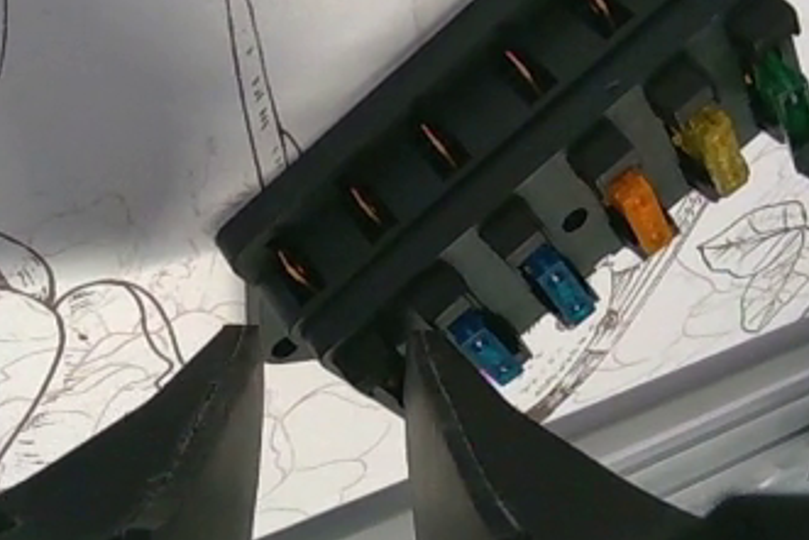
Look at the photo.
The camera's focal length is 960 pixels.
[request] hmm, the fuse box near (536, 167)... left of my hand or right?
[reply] Hmm, right.
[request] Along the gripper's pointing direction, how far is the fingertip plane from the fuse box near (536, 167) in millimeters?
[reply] 17 mm or so.
